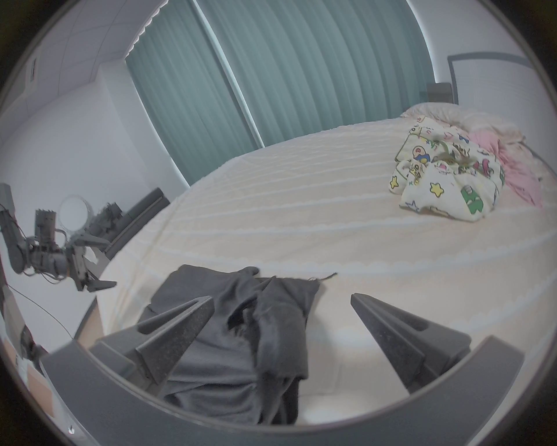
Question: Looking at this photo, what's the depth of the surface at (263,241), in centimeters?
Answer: 26.6

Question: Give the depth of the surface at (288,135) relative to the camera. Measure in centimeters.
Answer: 139.0

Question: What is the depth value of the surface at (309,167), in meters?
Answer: 0.462

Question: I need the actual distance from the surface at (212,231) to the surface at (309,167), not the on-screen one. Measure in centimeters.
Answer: 34.9

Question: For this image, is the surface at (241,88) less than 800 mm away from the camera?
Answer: no

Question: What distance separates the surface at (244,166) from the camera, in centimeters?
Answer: 86.0

